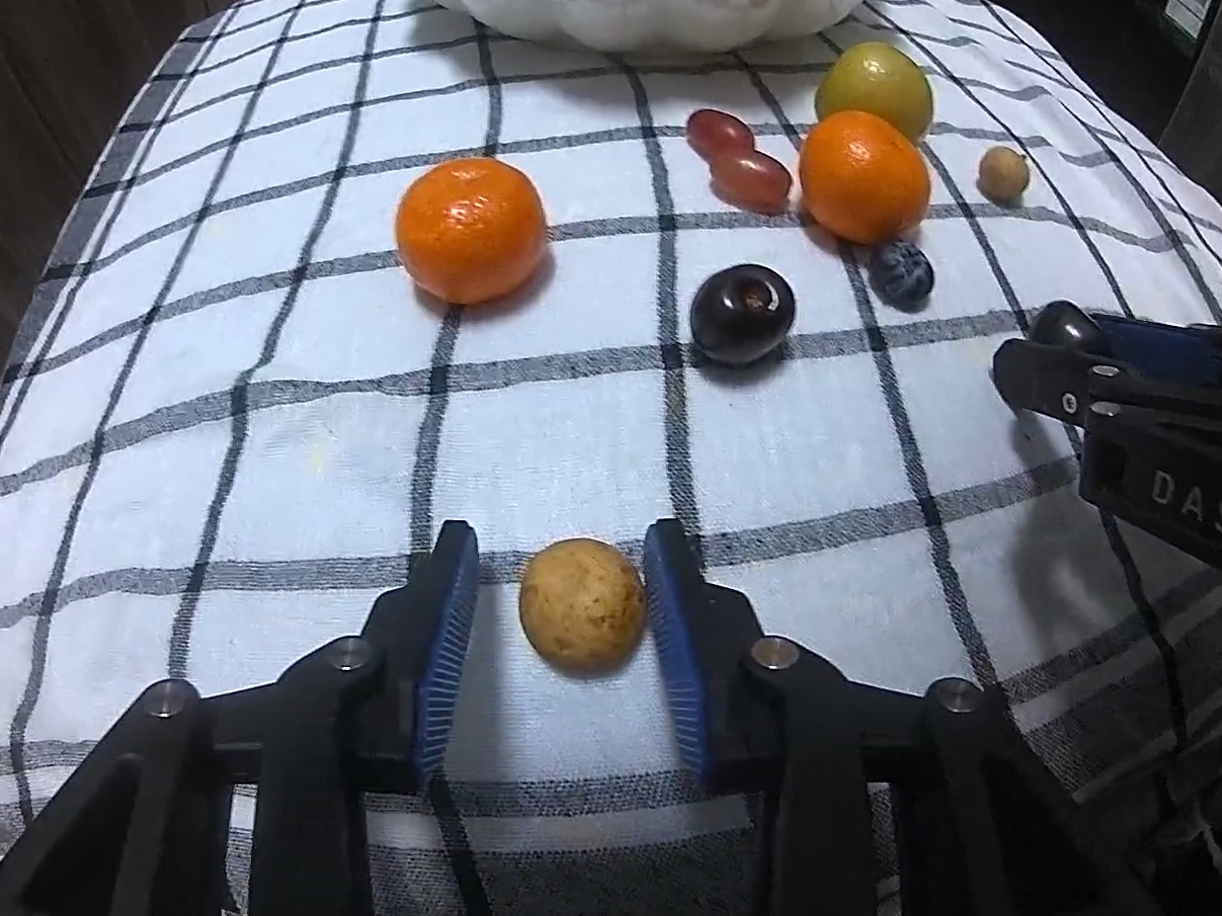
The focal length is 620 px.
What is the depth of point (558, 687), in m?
0.12
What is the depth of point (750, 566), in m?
0.13
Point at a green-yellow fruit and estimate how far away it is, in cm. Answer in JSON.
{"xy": [873, 77], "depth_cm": 17.9}
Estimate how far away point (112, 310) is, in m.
0.20
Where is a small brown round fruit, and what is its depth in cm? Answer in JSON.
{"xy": [580, 602], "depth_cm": 11.0}
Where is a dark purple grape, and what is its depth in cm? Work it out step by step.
Pixel: (744, 310)
Edge pixels: (743, 264), (743, 364)
Span in pixels = 364 - 264 = 100 px
Physical span ≈ 2.5 cm
Depth = focal length * physical span / span in pixels = 620 * 2.5 / 100 = 15.5 cm
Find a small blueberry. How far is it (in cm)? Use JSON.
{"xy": [901, 273], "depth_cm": 16.2}
